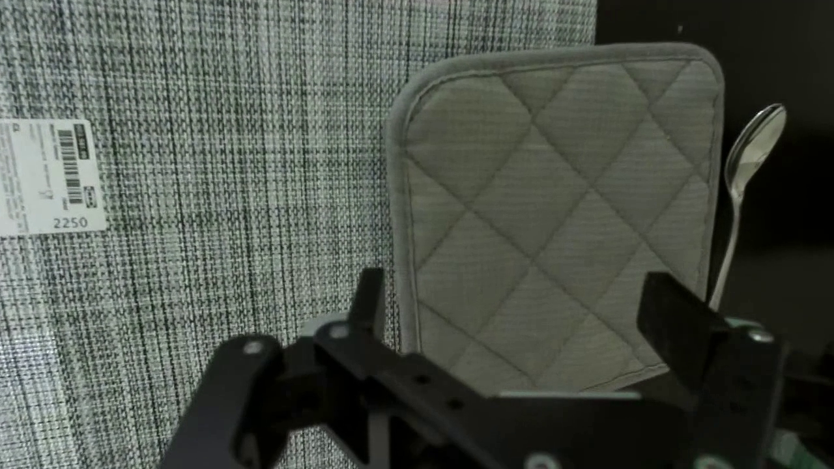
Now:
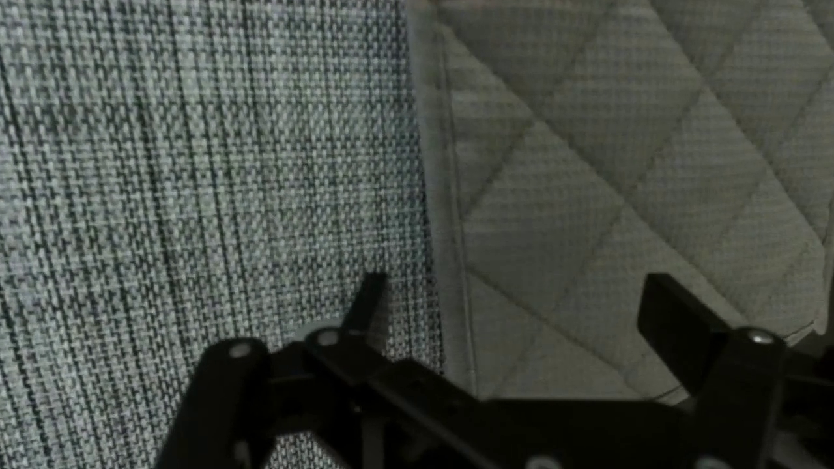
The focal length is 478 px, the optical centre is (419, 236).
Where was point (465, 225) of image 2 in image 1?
[418, 275]
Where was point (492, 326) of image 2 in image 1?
[435, 339]
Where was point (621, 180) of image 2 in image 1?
[527, 249]
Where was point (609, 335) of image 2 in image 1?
[520, 351]
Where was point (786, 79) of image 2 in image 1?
[653, 183]
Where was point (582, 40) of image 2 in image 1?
[498, 164]
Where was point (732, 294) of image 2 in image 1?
[615, 328]
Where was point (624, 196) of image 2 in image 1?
[529, 259]
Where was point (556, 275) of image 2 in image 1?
[480, 309]
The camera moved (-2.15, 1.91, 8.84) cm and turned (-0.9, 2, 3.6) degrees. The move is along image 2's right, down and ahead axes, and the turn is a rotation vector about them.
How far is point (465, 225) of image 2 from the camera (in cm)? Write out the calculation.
Match in image 1: (418, 275)
Lens distortion: small
With the camera's turn undone = (418, 275) rotated by (0.9, -2, -3.6) degrees = (404, 268)
Shift in x = 404 - 465 = -61 px
Pixels from centre = 404 - 419 = -15 px
Depth = (focal length * move right - pixels from centre * move ahead) / shift = (478 * (-2.15) - (-15) * 8.84) / (-61) = (-1027.7 - (-132.6)) / (-61) = -895.1 / (-61) = 14.7 cm
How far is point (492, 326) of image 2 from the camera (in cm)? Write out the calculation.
Match in image 1: (435, 339)
Lens distortion: small
With the camera's turn undone = (435, 339) rotated by (0.9, -2, -3.6) degrees = (424, 330)
Shift in x = 424 - 492 = -68 px
Pixels from centre = 424 - 419 = 5 px
Depth = (focal length * move right - pixels from centre * move ahead) / shift = (478 * (-2.15) - 5 * 8.84) / (-68) = (-1027.7 - 44.2) / (-68) = -1071.9 / (-68) = 15.8 cm
